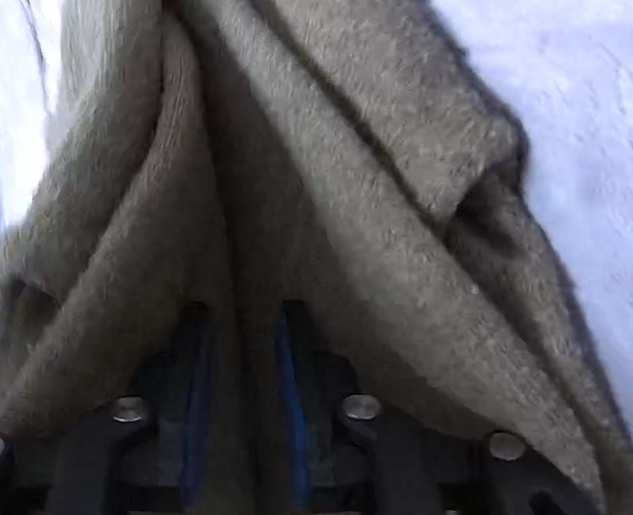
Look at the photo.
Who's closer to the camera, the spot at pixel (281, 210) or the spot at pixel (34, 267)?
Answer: the spot at pixel (34, 267)
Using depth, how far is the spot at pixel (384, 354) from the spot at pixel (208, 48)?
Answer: about 8.4 centimetres
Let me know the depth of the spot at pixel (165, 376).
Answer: about 9.2 centimetres
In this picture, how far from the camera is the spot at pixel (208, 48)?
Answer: about 11.0 centimetres
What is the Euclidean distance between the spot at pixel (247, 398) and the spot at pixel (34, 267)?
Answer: about 7.1 centimetres
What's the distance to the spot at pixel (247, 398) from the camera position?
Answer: about 13.4 centimetres
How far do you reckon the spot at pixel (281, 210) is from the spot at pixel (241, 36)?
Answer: about 4.2 centimetres
